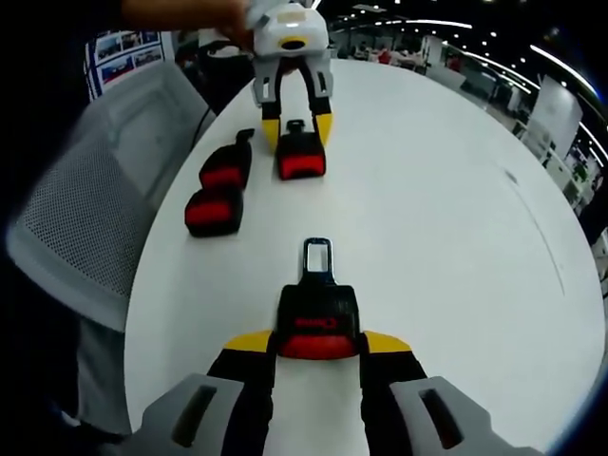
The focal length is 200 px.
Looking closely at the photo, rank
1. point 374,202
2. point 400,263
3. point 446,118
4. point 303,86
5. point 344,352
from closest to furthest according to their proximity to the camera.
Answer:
point 344,352 → point 400,263 → point 374,202 → point 446,118 → point 303,86

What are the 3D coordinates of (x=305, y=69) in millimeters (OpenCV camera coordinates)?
(-6, -206, 189)

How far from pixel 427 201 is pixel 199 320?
0.832ft

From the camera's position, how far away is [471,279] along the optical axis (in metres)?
0.145

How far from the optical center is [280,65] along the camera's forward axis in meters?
0.179

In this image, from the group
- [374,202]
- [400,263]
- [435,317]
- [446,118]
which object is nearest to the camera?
[435,317]

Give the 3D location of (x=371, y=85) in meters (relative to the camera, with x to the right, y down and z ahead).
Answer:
(0.212, -0.516, 0.529)

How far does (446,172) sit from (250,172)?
275 mm

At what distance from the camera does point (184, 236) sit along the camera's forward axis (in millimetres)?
177

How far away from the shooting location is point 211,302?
0.140 m

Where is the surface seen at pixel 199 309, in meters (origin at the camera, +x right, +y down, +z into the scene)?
(-0.088, 0.060, 0.136)

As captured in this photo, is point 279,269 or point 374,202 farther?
point 374,202

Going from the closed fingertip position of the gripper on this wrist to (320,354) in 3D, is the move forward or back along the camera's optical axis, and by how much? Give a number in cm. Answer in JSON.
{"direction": "back", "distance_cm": 2.8}

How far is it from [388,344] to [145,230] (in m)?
0.282

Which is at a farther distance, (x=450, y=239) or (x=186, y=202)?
(x=186, y=202)

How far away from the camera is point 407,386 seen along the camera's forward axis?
0.052 meters

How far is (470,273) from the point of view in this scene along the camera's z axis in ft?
0.487

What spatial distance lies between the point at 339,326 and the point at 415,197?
0.172 meters

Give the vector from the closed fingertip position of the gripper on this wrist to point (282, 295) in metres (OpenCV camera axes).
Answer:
(-0.021, -0.023, -0.004)

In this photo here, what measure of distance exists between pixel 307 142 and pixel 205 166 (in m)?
0.117

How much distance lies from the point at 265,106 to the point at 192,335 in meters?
0.249

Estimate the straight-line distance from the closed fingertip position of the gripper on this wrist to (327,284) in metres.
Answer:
0.030

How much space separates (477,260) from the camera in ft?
0.510

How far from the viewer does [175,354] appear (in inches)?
4.38

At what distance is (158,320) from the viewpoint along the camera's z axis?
12.6cm

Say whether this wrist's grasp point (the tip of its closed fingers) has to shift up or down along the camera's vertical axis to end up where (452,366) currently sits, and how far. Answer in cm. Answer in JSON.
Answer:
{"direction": "down", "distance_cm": 4.2}

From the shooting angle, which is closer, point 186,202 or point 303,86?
point 186,202
